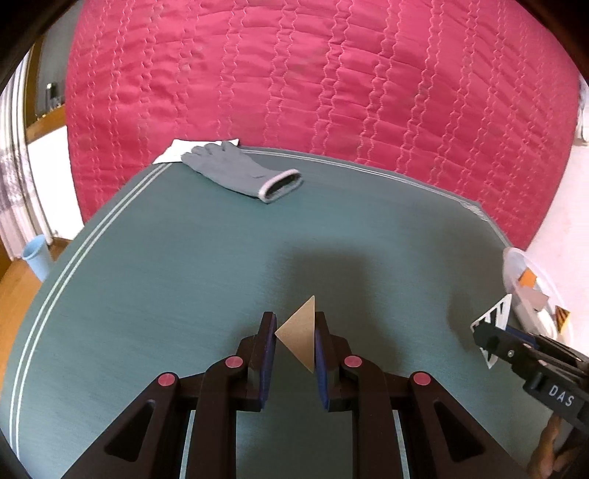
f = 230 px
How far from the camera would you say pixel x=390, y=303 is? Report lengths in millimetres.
Approx. 188 millimetres

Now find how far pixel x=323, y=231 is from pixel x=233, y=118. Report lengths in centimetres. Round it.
Approx. 33 centimetres

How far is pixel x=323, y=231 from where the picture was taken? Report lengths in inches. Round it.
Approx. 10 inches

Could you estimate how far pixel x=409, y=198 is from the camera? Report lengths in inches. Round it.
Approx. 14 inches

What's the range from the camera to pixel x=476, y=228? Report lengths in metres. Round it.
Approx. 0.35 metres

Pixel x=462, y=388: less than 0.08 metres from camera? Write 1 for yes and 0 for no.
0

